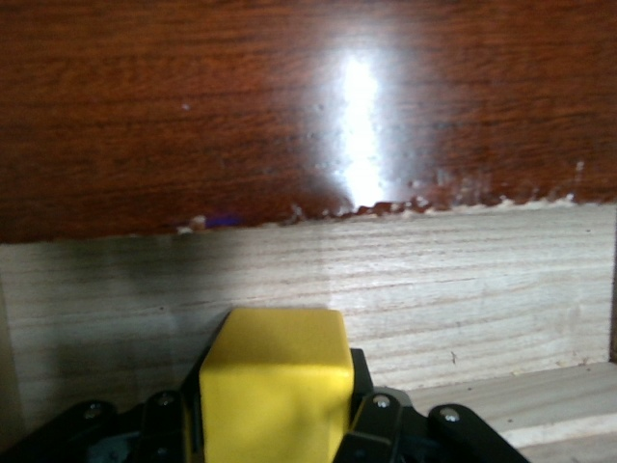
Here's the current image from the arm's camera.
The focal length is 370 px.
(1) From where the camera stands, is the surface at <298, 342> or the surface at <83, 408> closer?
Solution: the surface at <83, 408>
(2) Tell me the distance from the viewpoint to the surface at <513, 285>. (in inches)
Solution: approximately 7.3 inches
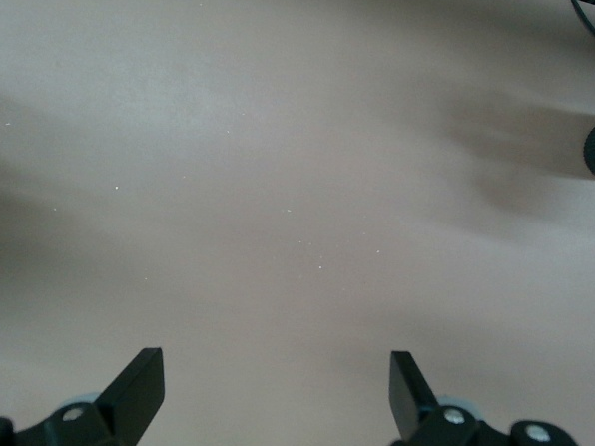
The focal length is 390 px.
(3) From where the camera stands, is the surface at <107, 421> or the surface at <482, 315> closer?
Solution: the surface at <107, 421>
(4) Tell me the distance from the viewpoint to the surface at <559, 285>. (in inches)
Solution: approximately 23.4 inches
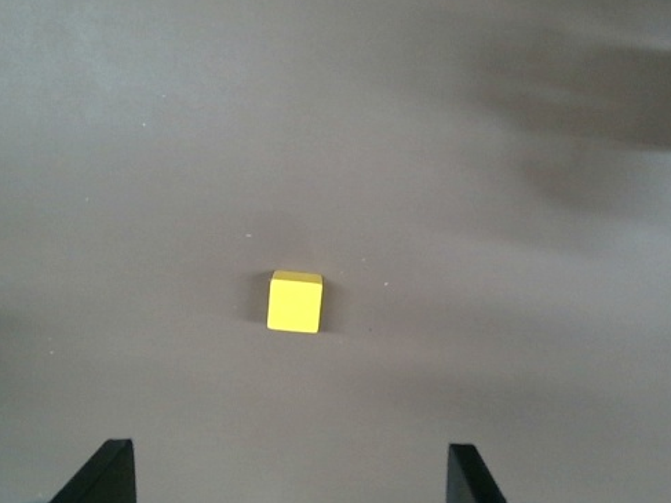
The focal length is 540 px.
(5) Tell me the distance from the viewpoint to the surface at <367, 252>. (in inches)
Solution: approximately 22.0 inches
